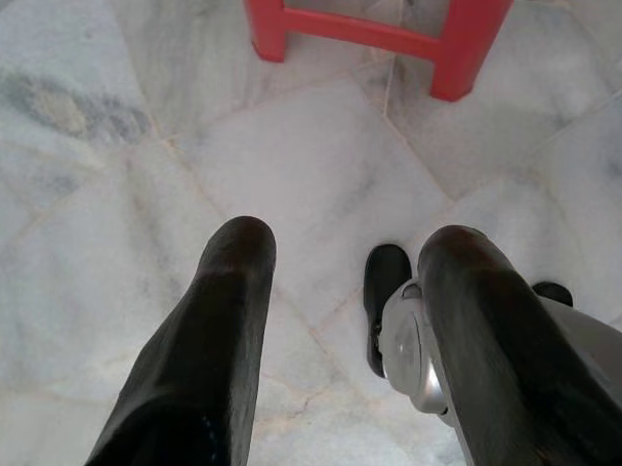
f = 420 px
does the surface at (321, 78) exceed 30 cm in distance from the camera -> yep
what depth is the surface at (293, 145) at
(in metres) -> Roughly 0.646 m.
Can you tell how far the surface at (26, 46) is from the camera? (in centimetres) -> 69.1 cm or so.
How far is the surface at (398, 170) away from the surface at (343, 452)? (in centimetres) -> Just about 44.1 cm.
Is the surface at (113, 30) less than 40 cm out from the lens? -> nope
